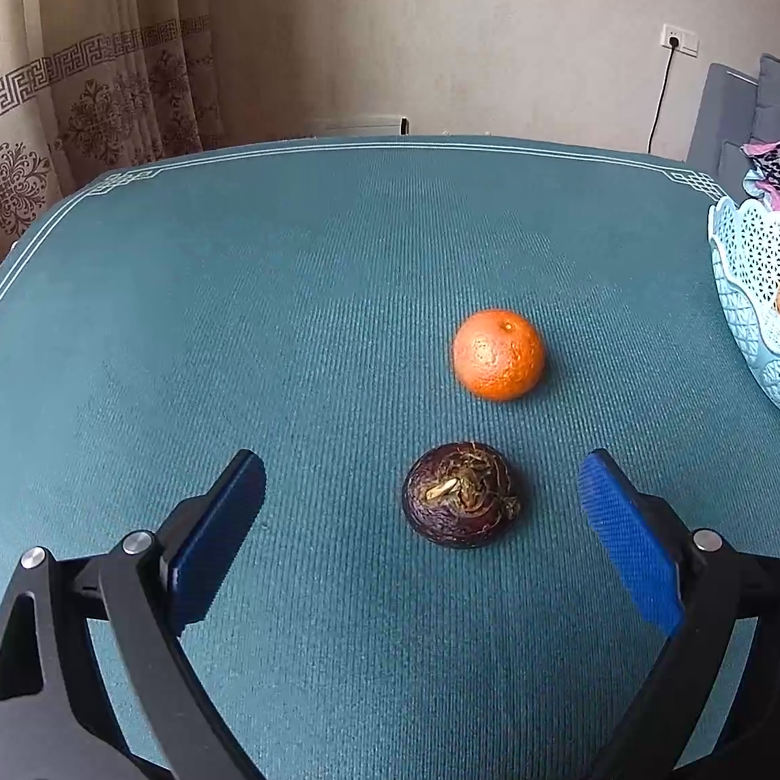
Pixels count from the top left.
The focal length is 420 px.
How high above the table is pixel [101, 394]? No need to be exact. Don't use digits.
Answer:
Zero centimetres
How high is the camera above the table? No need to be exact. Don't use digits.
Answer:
Fifteen centimetres
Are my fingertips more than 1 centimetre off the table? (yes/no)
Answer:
Yes
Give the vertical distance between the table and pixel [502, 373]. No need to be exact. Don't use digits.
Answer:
Two centimetres
